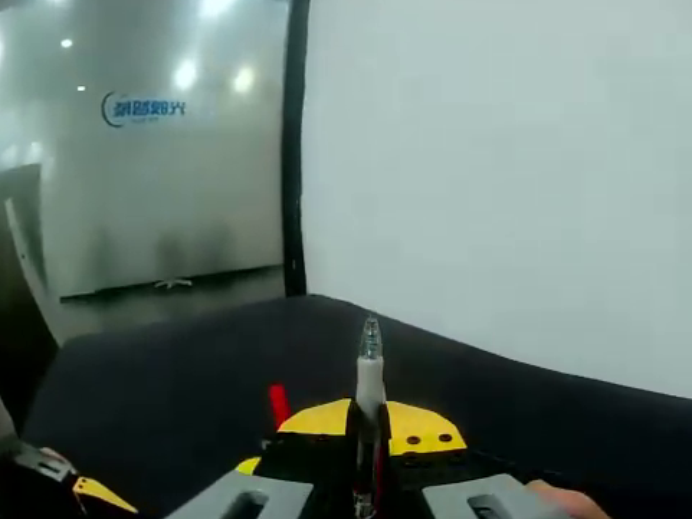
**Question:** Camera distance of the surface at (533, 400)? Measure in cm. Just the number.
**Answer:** 28.4

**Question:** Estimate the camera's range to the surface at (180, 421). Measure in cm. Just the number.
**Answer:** 27.3

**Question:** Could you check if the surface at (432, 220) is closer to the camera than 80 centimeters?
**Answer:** yes

